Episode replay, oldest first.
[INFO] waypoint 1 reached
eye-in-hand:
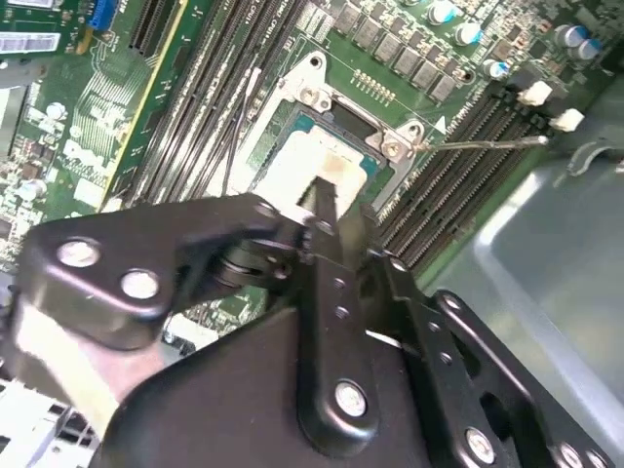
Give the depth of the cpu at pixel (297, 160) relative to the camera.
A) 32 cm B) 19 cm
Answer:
B
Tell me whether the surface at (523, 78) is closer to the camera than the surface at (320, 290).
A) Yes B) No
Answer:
B
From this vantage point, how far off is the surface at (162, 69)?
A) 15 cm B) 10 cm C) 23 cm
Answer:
A
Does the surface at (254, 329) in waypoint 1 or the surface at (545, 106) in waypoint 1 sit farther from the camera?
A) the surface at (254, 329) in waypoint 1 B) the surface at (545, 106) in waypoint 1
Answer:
B
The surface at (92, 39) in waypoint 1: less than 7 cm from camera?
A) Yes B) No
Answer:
B
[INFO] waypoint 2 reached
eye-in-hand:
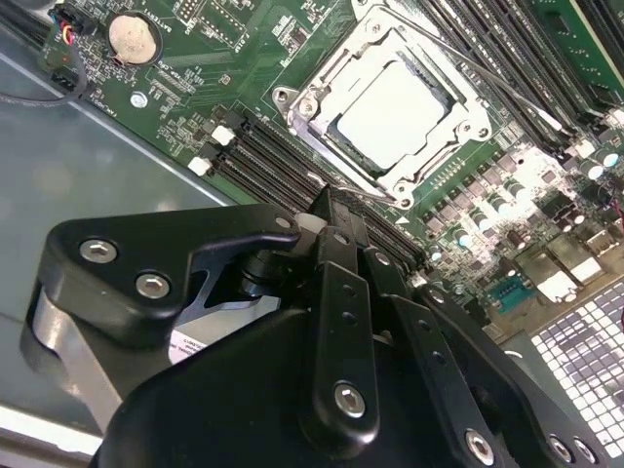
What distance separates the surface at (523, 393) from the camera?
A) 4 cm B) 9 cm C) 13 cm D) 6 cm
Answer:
B
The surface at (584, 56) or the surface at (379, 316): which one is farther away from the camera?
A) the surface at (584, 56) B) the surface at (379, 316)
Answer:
A
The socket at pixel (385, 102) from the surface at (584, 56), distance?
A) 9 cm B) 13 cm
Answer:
A
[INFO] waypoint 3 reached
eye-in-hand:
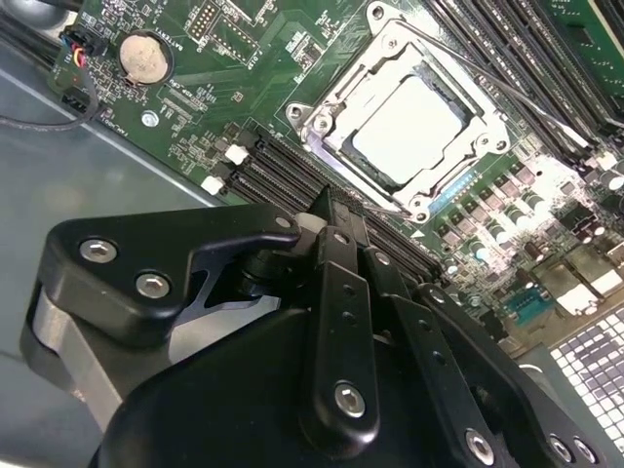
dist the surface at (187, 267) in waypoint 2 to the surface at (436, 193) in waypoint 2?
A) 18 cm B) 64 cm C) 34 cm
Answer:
A
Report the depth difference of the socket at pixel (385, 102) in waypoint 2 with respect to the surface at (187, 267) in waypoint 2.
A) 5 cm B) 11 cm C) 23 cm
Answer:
B
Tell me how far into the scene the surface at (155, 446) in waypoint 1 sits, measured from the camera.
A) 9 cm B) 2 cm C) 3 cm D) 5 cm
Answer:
D
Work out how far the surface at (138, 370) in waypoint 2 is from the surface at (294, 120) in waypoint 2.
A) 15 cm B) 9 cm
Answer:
A
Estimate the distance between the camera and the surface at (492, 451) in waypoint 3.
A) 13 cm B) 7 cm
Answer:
B
